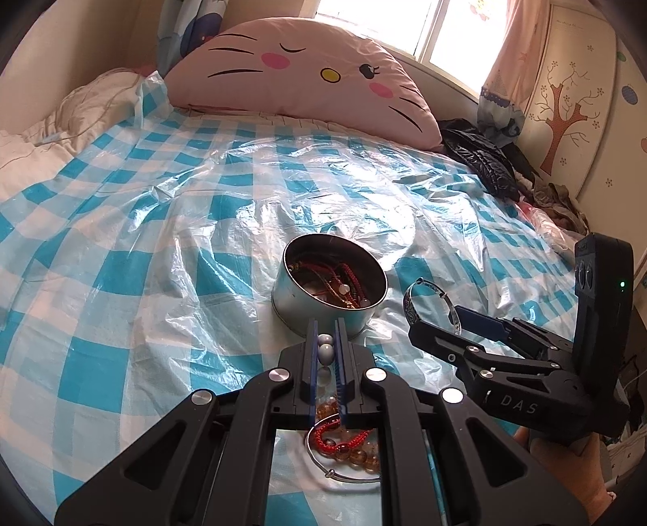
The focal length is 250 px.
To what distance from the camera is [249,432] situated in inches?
1.95

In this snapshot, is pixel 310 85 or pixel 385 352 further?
pixel 310 85

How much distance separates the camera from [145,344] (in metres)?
0.14

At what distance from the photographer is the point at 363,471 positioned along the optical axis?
0.12 meters

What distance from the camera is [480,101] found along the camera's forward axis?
0.96m

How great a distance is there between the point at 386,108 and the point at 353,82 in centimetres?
15.6

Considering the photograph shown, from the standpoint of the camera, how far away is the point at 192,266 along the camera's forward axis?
0.21 m

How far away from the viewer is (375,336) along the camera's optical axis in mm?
229

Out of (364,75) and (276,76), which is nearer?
(276,76)

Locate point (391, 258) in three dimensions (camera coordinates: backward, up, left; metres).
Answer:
(-0.308, 0.006, -0.085)

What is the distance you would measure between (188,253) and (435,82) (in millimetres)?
1385

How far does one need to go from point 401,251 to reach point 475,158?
85.8 centimetres

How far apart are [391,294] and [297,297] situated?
0.13 metres

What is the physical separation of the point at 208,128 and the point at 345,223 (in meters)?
0.53

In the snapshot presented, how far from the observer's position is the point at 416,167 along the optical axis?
2.322 feet

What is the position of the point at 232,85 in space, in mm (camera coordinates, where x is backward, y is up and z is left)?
(-614, 571, 291)

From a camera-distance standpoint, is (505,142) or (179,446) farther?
(505,142)

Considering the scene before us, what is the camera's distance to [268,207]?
0.32 m

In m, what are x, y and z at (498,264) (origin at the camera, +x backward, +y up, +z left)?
(-0.376, -0.002, -0.318)

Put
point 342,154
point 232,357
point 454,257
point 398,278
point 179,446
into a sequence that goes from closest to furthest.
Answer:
point 179,446 → point 232,357 → point 398,278 → point 454,257 → point 342,154

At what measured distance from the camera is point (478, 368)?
10.5 cm

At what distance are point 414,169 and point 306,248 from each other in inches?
23.34

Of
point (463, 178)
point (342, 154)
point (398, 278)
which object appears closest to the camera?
point (398, 278)
